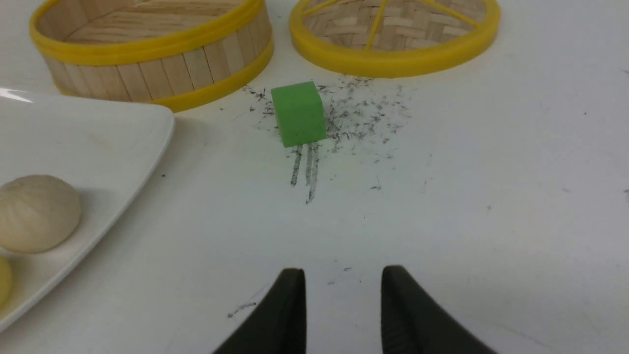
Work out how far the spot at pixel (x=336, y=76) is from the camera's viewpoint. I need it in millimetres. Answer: Looks like 425 mm.
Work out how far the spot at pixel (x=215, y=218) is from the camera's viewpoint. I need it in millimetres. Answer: Looks like 301 mm.
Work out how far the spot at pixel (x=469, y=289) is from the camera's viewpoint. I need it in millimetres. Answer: Looks like 244 mm.
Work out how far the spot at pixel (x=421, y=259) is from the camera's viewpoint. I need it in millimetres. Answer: Looks like 261 mm.
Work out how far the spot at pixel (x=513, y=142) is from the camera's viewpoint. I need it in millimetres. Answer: Looks like 331 mm.
